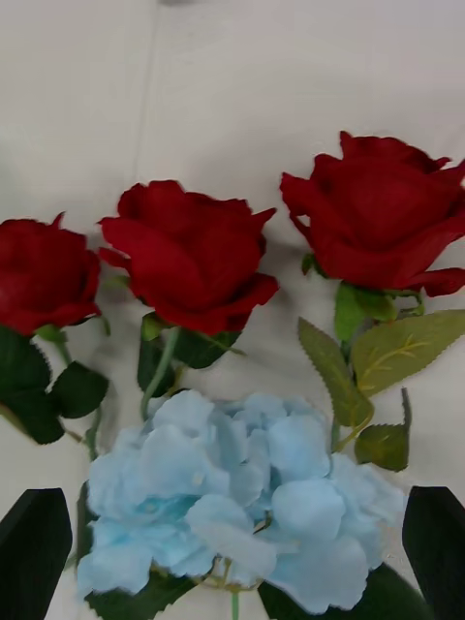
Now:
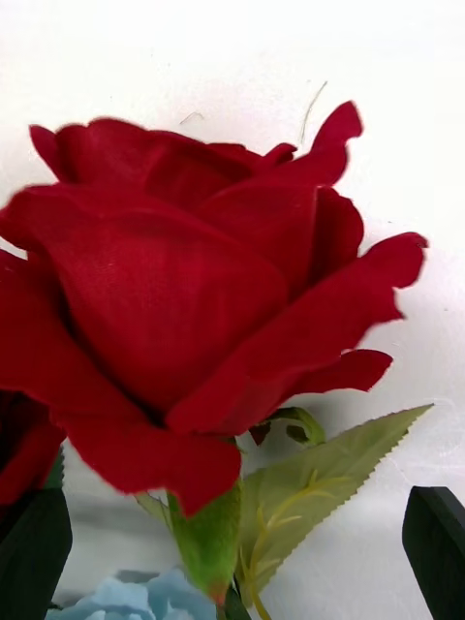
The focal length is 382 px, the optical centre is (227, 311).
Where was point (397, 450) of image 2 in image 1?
[456, 345]
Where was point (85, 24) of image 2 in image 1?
[337, 71]
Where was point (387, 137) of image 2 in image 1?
out of view
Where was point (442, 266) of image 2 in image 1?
out of view
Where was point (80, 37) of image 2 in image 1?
[332, 77]
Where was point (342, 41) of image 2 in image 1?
out of view
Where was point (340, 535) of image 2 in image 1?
[408, 390]
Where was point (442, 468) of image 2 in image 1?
out of view
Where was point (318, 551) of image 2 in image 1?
[391, 398]
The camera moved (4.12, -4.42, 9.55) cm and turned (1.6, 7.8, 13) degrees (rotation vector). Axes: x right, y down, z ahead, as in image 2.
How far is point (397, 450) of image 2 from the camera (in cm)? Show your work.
In image 1: (456, 345)
Lens distortion: small
Corrected for the turn = (456, 345) rotated by (-1.6, -7.8, -13) degrees = (394, 310)
Disparity in y = 310 − 450 = -140 px
Pixels from centre = 310 − 311 = -1 px
Depth = (focal length × move down − pixels from centre × move ahead) / disparity = (382 × (-4.42) − (-1) × 9.55) / (-140) = (-1688.44 − (-9.55)) / (-140) = -1678.89 / (-140) = 12.0 cm
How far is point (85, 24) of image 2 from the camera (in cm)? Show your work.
In image 1: (337, 71)
Lens distortion: small
Corrected for the turn = (337, 71) rotated by (-1.6, -7.8, -13) degrees = (229, 78)
Disparity in x = 229 − 85 = 144 px
Pixels from centre = 229 − 227 = 2 px
Depth = (focal length × move right − pixels from centre × move ahead) / disparity = (382 × 4.12 − 2 × 9.55) / 144 = (1573.84 − 19.1) / 144 = 1554.74 / 144 = 10.8 cm
